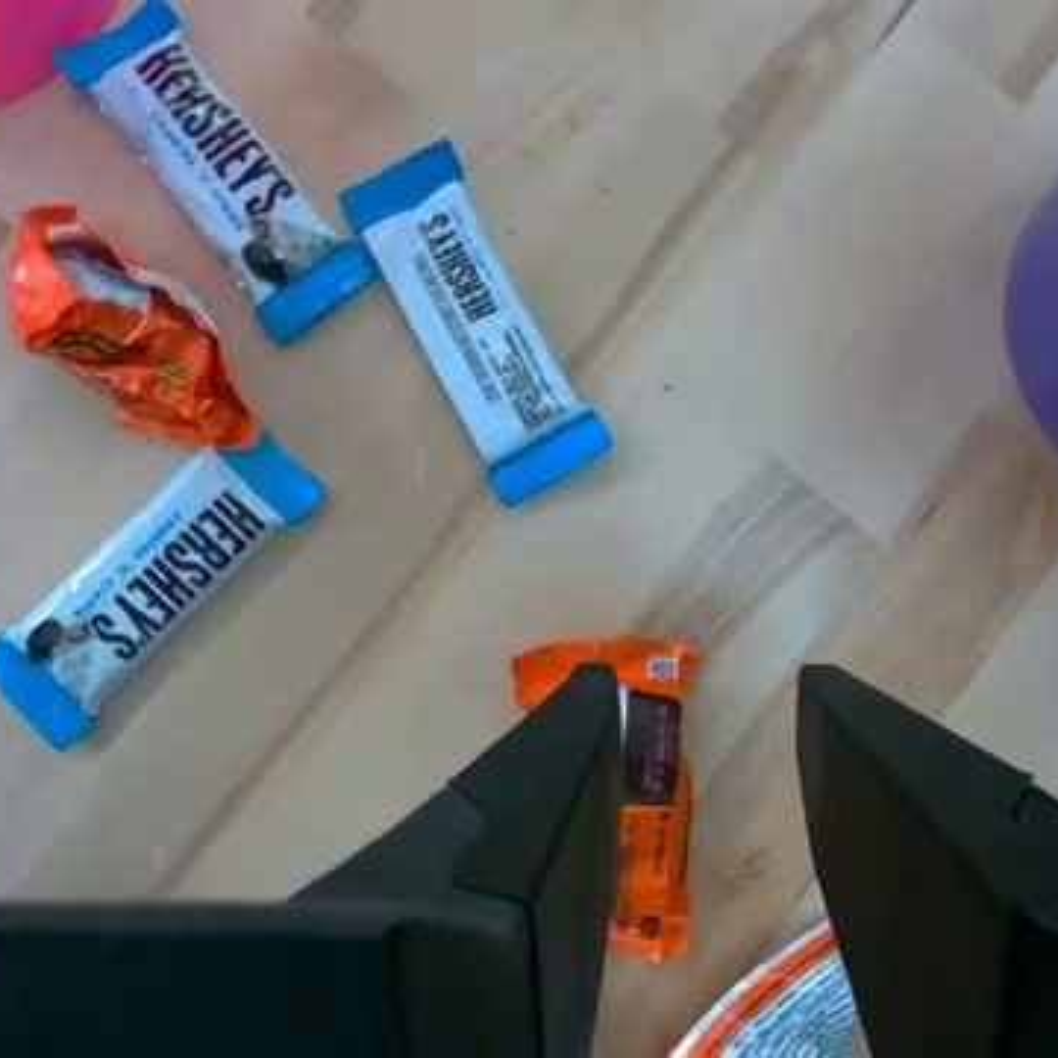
Along its longest axis, the orange wrapper seen at 104,318 measures 3 inches.
